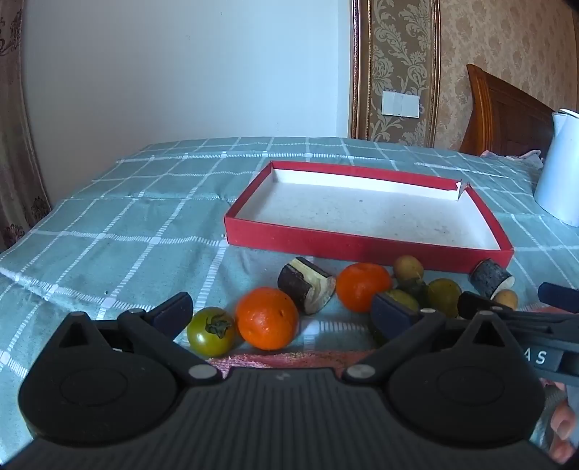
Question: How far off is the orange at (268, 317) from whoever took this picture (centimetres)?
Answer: I'd estimate 15.7 centimetres.

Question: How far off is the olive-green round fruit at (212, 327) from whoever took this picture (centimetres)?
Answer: I'd estimate 15.5 centimetres.

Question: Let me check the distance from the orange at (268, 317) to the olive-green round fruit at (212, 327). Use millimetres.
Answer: The distance is about 36 millimetres.

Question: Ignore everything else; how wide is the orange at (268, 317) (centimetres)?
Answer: Close to 3.9 centimetres.

